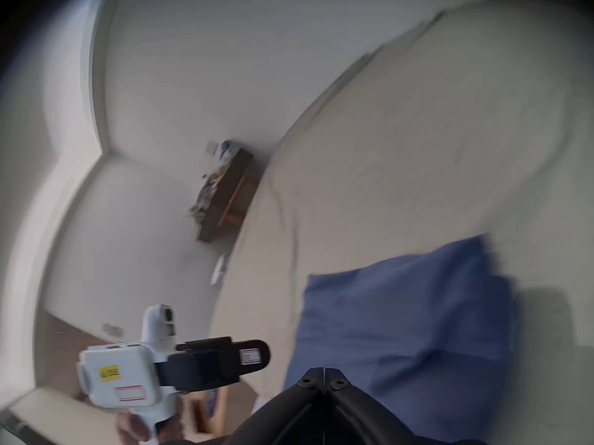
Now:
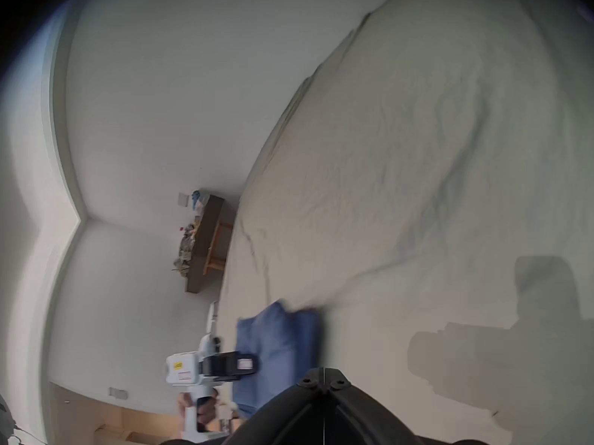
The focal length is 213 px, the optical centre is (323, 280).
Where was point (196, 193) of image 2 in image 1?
[226, 143]
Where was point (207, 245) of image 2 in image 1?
[228, 197]
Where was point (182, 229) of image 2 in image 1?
[205, 177]
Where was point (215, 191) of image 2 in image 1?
[246, 145]
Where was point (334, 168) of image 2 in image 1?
[396, 139]
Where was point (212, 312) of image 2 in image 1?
[220, 264]
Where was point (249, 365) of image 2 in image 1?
moved
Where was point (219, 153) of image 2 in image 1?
[259, 107]
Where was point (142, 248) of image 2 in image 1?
[160, 190]
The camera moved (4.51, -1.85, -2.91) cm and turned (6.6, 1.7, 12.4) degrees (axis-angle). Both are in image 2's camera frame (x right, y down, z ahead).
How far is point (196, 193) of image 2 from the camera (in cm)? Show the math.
In image 1: (226, 143)
Lens distortion: too large to triangulate
Depth by eye ≈ 152.4 cm
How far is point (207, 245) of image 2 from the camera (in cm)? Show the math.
In image 1: (228, 197)
Lens distortion: too large to triangulate
Depth by eye ≈ 149.6 cm
